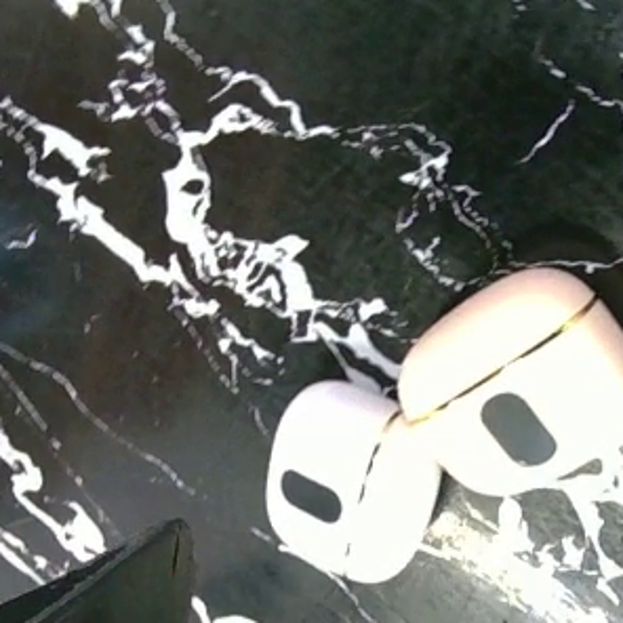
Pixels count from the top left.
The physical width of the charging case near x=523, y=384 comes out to 5 cm.
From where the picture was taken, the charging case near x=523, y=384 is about 18 cm away.
